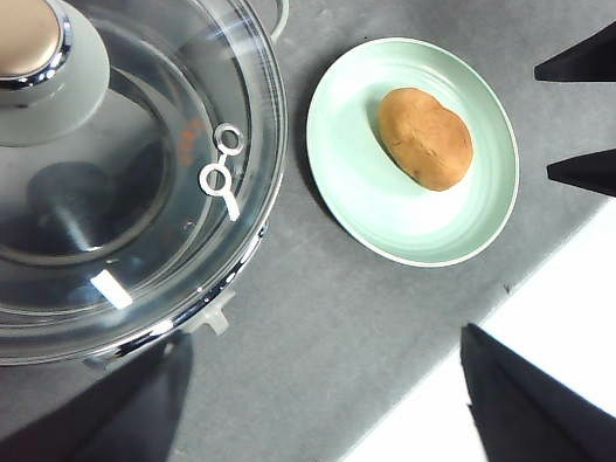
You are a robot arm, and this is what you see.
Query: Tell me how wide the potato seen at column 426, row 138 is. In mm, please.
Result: 63
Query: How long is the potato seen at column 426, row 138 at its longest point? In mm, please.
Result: 95
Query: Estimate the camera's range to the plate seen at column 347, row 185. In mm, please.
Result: 446
